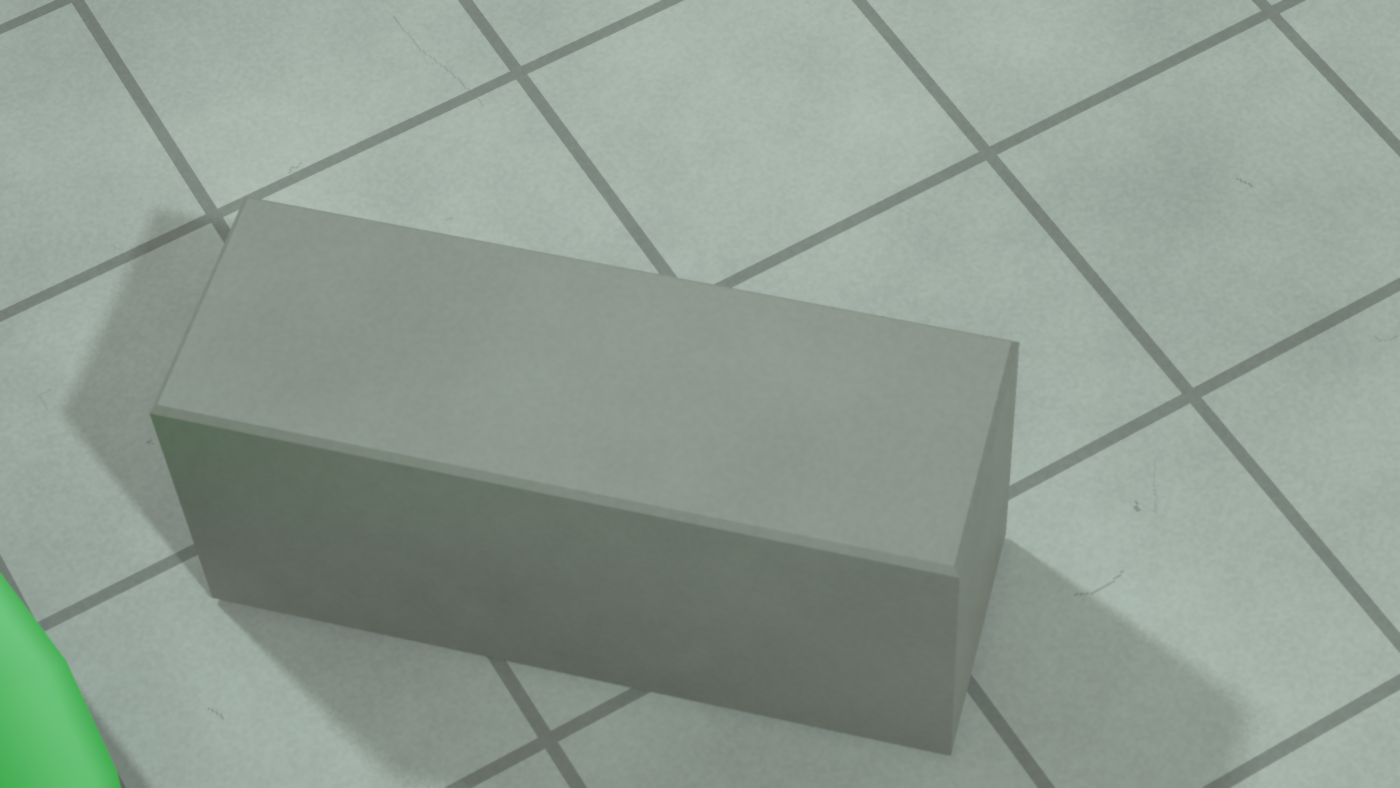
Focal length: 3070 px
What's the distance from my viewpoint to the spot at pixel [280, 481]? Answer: 35.7 cm or so.
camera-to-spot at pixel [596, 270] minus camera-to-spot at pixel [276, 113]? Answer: Roughly -7.2 cm.
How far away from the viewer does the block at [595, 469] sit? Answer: Estimated at 34.4 cm.
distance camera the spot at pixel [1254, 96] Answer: It's about 42.6 cm away.
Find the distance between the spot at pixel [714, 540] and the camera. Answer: Looks like 34.2 cm.
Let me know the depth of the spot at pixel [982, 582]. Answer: The depth is 36.6 cm.
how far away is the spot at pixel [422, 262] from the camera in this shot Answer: 36.2 cm, roughly.
